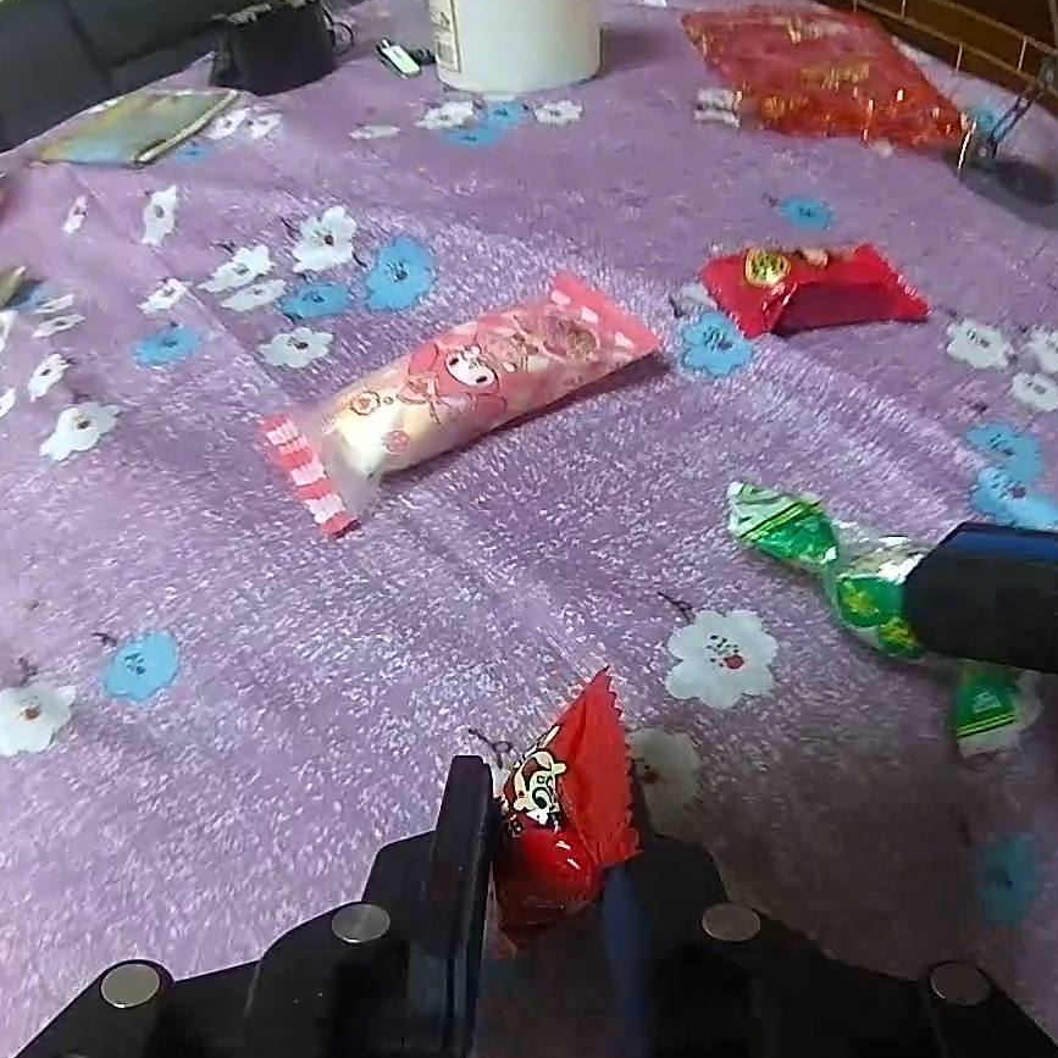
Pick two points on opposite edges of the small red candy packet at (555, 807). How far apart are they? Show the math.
Actual span ≈ 1.9 cm
Endpoints: (503, 814), (632, 798)
Apparent span = sqrt((632 - 503)^2 + (814 - 798)^2) = 130 px
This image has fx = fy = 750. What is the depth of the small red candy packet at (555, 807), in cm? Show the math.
Depth = focal length * actual span / apparent span = 750 * 1.9 / 130 = 11.0 cm
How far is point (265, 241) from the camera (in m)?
0.23
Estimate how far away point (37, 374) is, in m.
0.21
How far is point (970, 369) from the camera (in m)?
0.20
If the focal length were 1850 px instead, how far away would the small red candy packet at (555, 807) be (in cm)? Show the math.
Depth = focal length * actual span / apparent span = 1850 * 1.9 / 130 = 27.0 cm
